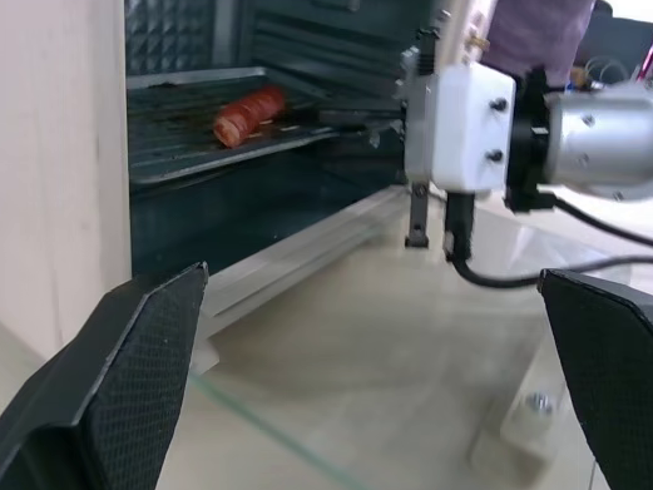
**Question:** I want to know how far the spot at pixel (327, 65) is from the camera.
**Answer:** Its depth is about 42.2 centimetres.

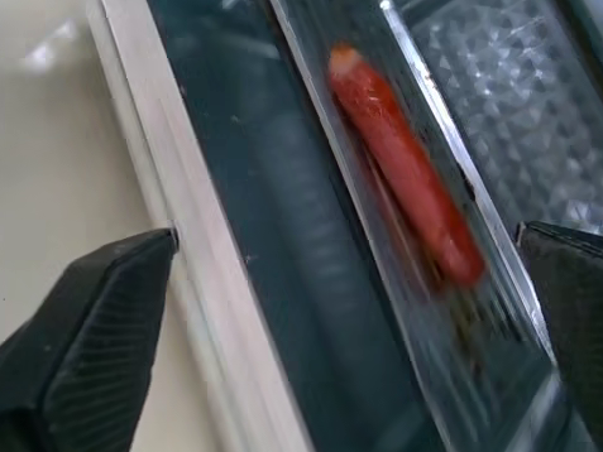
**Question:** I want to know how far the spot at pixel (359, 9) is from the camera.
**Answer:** Its depth is about 24.1 centimetres.

